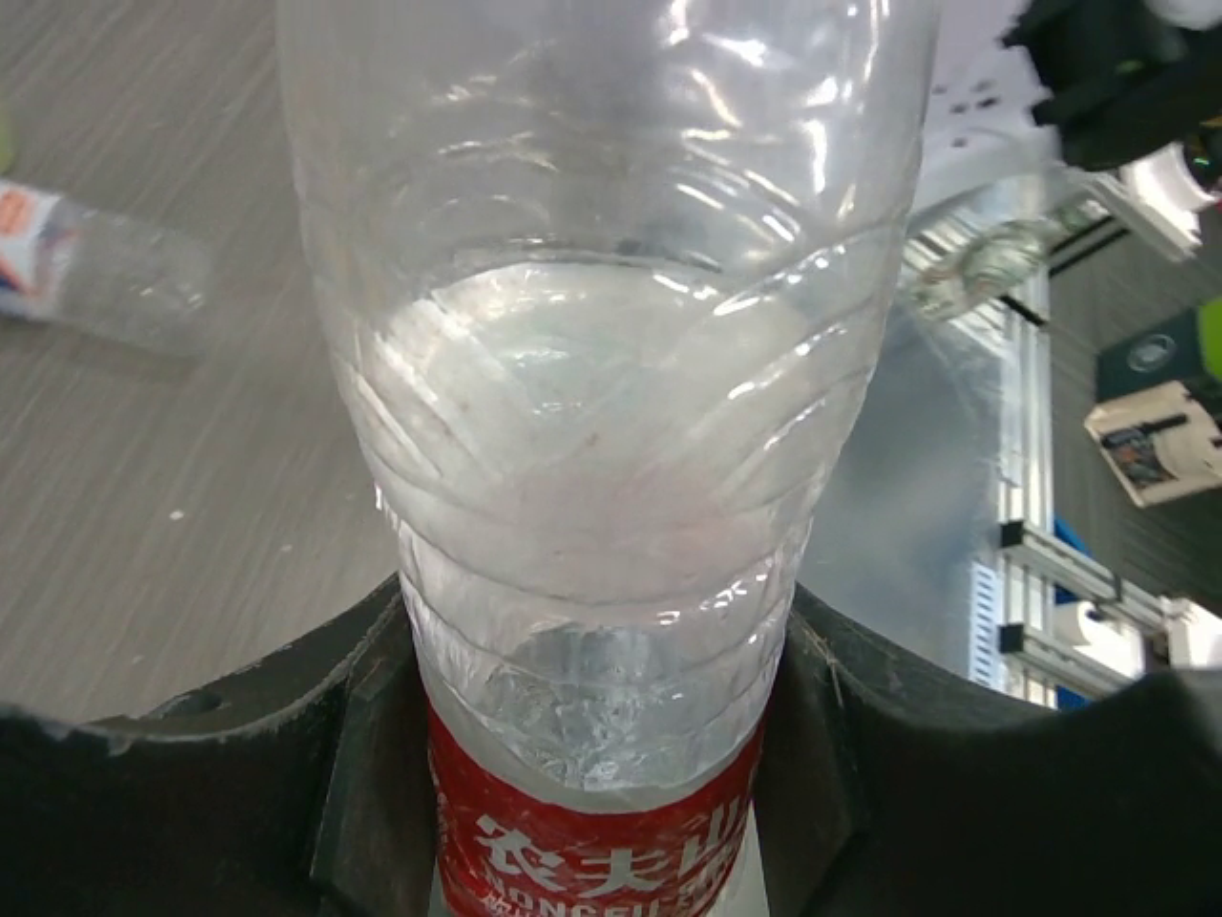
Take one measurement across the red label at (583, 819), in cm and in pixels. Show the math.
True size: about 4.3 cm
Edges: (440, 812), (743, 828)
Apparent size = sqrt((743 - 440)^2 + (828 - 812)^2) = 303 px
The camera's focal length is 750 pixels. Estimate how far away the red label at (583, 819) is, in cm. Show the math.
Depth = focal length * true size / apparent size = 750 * 4.3 / 303 = 10.6 cm
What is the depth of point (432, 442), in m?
0.082
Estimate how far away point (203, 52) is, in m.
0.519
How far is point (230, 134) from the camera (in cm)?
51.1
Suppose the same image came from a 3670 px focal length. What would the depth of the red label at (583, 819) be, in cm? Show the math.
Depth = focal length * true size / apparent size = 3670 * 4.3 / 303 = 52.1 cm
